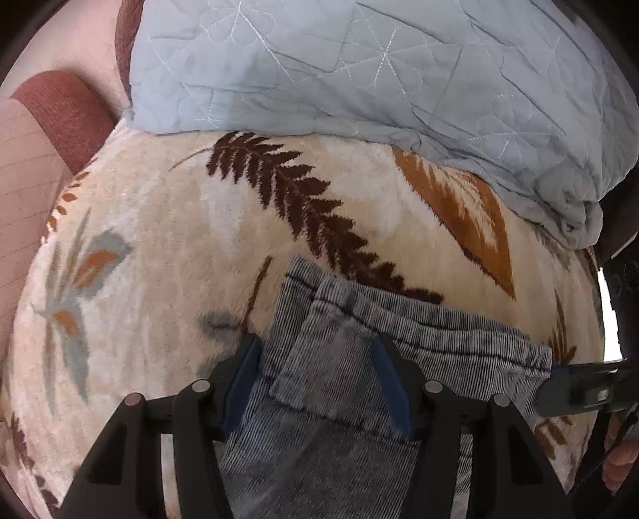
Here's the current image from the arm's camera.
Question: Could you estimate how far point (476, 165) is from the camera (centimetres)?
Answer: 17.8 centimetres

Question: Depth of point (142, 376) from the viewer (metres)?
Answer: 0.109 metres

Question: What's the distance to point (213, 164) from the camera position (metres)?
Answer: 0.176 metres

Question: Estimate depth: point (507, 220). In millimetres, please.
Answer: 164 millimetres

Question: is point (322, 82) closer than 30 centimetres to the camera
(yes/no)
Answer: yes

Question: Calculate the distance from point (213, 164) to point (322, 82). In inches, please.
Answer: 4.6 inches

